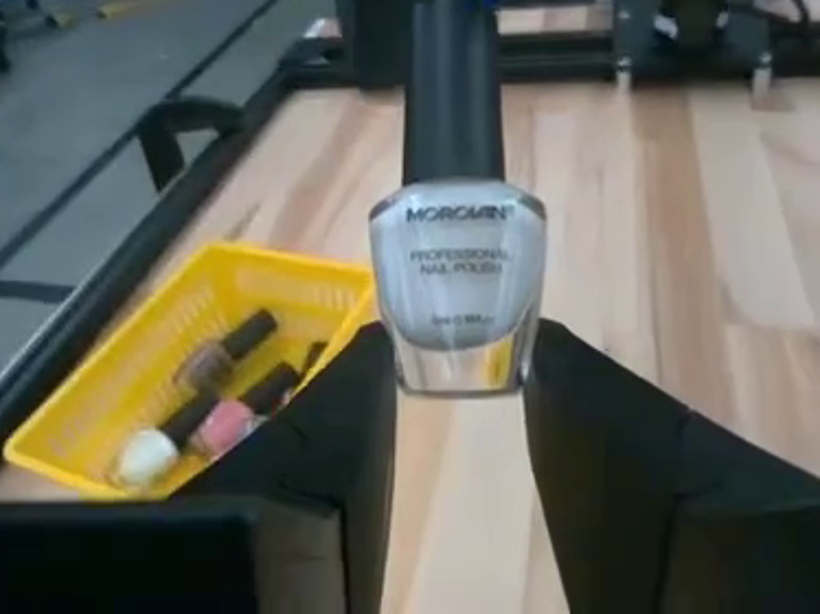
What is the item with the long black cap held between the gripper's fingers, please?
A bottle of nail polish

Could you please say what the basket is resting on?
The basket is resting on a wooden tabletop.

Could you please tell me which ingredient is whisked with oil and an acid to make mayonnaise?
Egg yolk

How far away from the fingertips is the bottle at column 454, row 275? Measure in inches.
0.7 inches

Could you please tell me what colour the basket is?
The basket is yellow.

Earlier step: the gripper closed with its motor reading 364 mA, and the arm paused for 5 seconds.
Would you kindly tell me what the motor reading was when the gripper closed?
The motor reading was 364 mA when the gripper closed.

